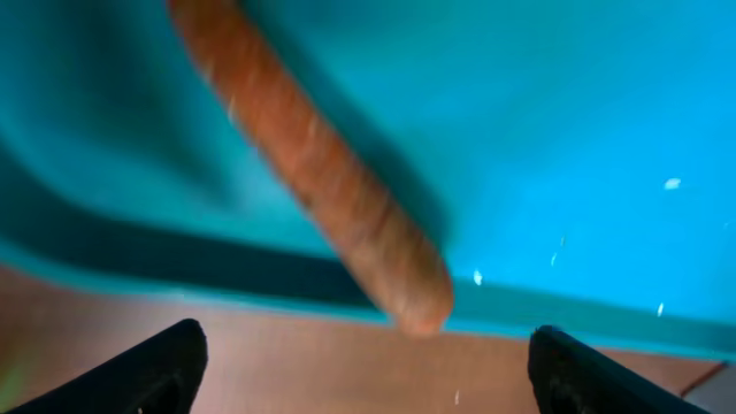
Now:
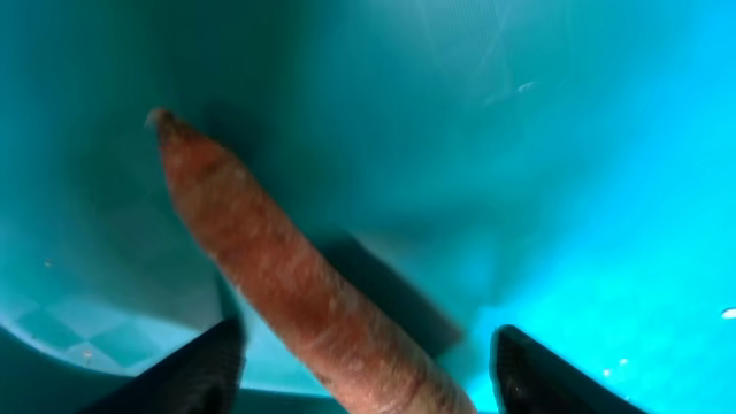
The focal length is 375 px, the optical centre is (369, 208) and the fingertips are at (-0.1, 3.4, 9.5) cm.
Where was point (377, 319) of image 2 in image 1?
[352, 152]
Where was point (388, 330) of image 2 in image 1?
[361, 163]
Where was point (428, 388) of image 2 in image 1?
[396, 219]
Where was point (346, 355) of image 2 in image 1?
[326, 173]
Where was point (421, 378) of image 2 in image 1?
[389, 208]
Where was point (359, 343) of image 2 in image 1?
[335, 165]
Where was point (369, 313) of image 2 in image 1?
[345, 146]
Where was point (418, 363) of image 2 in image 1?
[387, 199]
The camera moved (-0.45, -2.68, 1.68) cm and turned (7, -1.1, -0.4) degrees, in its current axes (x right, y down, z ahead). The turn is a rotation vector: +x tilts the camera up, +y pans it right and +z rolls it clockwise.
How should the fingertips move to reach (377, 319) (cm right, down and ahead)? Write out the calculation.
Match in image 1: (352, 152)
Lens distortion: small
With the camera's turn undone = (352, 152) rotated by (-7, 1.1, 0.4) degrees = (360, 198)
Disparity in y = 198 − 319 = -121 px
Pixels from centre = 198 − 208 = -10 px
Depth = (focal length × move down − pixels from centre × move ahead) / disparity = (375 × (-2.68) − (-10) × 1.68) / (-121) = (-1005 − (-16.8)) / (-121) = -988.2 / (-121) = 8.2 cm
Right of the camera = (x − centre x) × depth / focal length = (377 − 369) × 8.2 / 375 = 0.2 cm
Down from the camera = (y − centre y) × depth / focal length = (319 − 208) × 8.2 / 375 = 2.4 cm
From the fingertips = (right, down, depth) − fingertips = (0.2, 2.4, 8.2) − (-0.1, 3.4, 9.5) = (0.3, -1.0, -1.3) cm
Between the fingers? maybe
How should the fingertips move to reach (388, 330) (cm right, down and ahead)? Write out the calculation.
Match in image 1: (361, 163)
Lens distortion: small
With the camera's turn undone = (361, 163) rotated by (-7, 1.1, 0.4) degrees = (368, 209)
Disparity in y = 209 − 330 = -121 px
Pixels from centre = 209 − 208 = 1 px
Depth = (focal length × move down − pixels from centre × move ahead) / disparity = (375 × (-2.68) − 1 × 1.68) / (-121) = (-1005 − 1.68) / (-121) = -1006.68 / (-121) = 8.3 cm
Right of the camera = (x − centre x) × depth / focal length = (388 − 369) × 8.3 / 375 = 0.4 cm
Down from the camera = (y − centre y) × depth / focal length = (330 − 208) × 8.3 / 375 = 2.7 cm
From the fingertips = (right, down, depth) − fingertips = (0.4, 2.7, 8.3) − (-0.1, 3.4, 9.5) = (0.5, -0.7, -1.2) cm
Between the fingers? maybe
